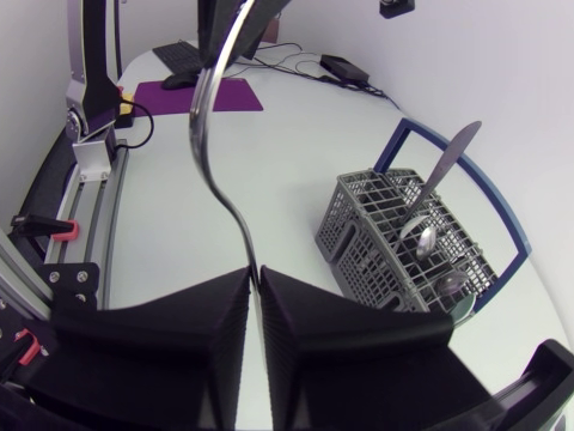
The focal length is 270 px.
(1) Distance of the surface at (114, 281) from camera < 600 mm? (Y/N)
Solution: Y
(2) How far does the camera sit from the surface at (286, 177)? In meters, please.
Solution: 0.495 m
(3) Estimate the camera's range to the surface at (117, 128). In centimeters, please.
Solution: 50.9 cm
